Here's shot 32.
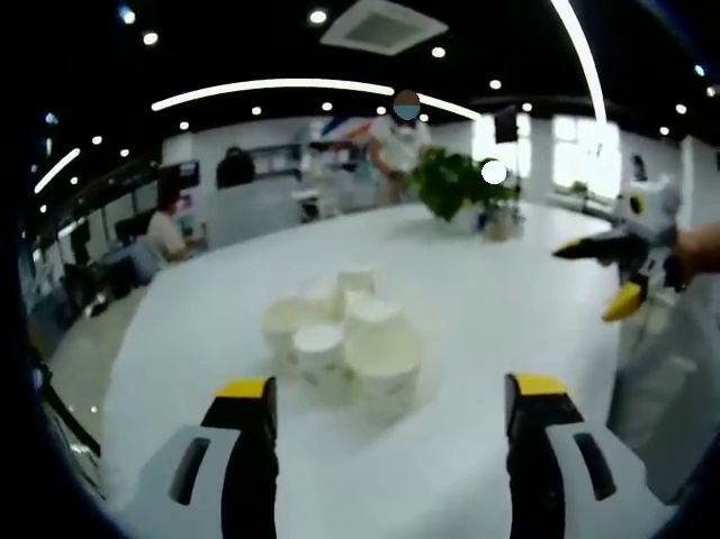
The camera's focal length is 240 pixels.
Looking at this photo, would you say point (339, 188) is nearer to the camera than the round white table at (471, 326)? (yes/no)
No
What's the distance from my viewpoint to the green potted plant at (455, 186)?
2.2 feet
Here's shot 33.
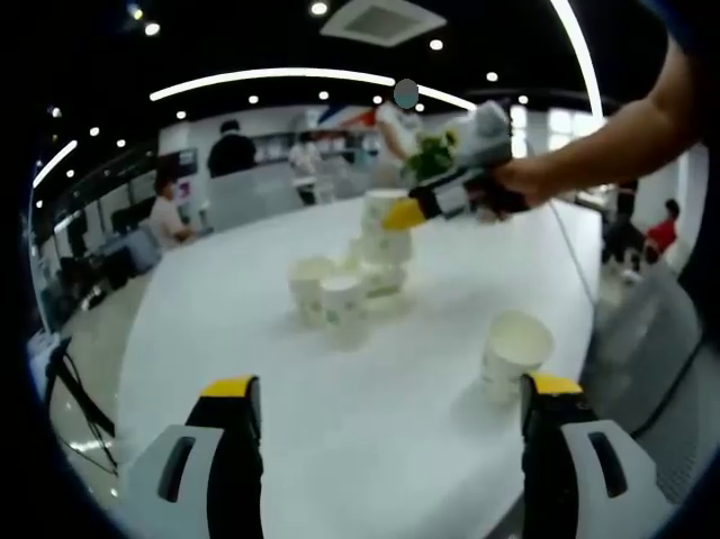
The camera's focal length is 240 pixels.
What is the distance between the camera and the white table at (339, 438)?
0.6 feet
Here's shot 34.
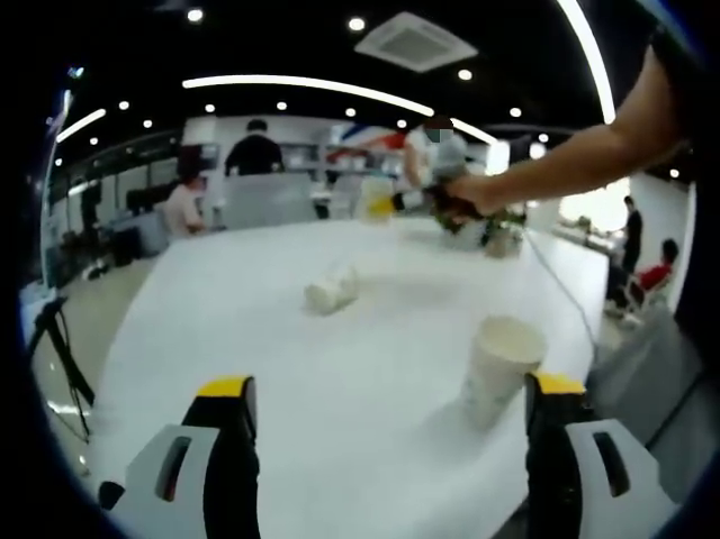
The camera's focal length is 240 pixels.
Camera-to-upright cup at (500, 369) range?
0.5 feet
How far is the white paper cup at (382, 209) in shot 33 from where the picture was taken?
0.9 feet
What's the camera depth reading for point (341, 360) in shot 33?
0.9 feet
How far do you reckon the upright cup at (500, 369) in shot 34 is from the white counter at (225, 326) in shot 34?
1.3 feet
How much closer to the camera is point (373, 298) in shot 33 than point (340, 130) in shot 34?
14.5 feet
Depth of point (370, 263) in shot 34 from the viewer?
2.1 feet
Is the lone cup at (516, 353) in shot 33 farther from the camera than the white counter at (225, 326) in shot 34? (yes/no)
No
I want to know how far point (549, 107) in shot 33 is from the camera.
10.4 feet
